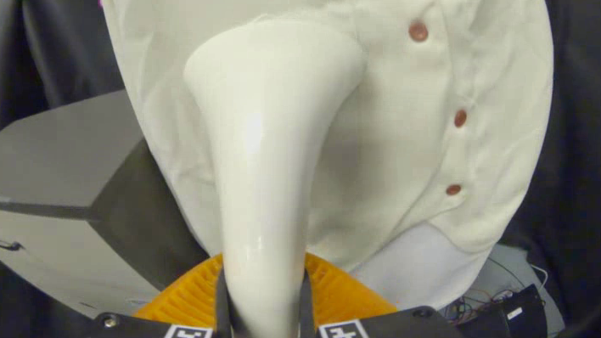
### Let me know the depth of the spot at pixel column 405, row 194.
23.0 cm, roughly.

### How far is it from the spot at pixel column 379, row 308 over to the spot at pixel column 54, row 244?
About 31.6 cm, straight-line.

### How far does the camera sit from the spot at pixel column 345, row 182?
22.1 cm from the camera.

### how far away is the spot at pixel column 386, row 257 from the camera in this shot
About 27.3 cm from the camera.

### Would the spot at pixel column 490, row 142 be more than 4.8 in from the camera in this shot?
Yes

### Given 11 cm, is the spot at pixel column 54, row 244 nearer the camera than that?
No

